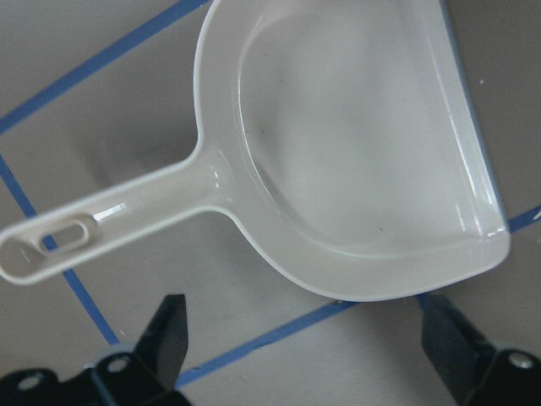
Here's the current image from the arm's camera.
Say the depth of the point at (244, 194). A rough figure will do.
10 in.
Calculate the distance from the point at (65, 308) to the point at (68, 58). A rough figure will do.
8 in.
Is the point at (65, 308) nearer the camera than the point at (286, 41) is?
No.
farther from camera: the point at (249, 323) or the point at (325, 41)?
The point at (249, 323).
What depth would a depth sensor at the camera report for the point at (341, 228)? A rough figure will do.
11 in.
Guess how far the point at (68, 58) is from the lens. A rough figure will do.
11 in.
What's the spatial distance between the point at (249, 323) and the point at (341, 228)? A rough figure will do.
4 in.
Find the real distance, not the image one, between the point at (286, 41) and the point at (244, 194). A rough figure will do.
4 in.
